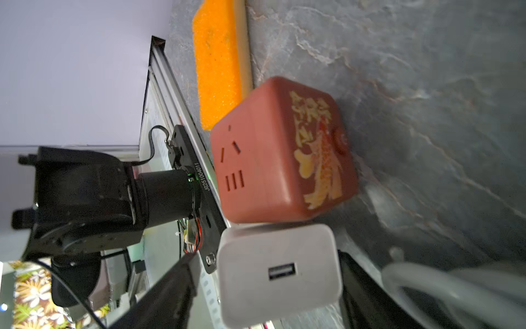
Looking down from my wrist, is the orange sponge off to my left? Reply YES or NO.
YES
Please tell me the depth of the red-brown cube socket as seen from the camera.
about 7.0 cm
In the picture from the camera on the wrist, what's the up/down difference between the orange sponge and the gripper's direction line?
up: 8.8 cm
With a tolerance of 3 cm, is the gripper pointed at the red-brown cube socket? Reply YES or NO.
NO
